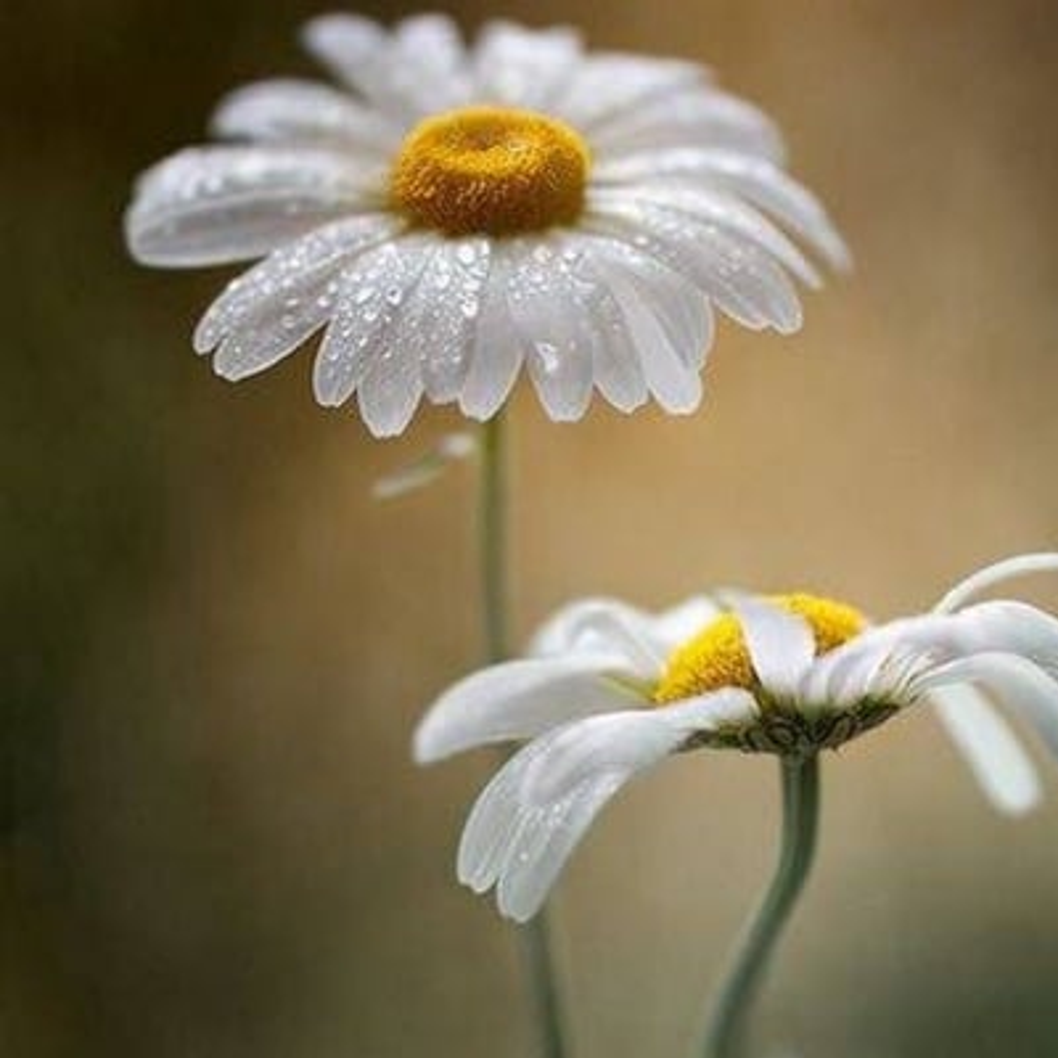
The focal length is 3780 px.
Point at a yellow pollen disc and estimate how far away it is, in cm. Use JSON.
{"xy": [733, 657], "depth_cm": 22.2}
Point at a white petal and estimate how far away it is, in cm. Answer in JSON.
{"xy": [572, 792], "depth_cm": 21.1}
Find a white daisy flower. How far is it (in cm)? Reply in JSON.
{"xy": [760, 702], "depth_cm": 21.7}
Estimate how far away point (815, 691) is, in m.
0.215
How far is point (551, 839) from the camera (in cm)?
21.4
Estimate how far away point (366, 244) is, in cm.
23.6
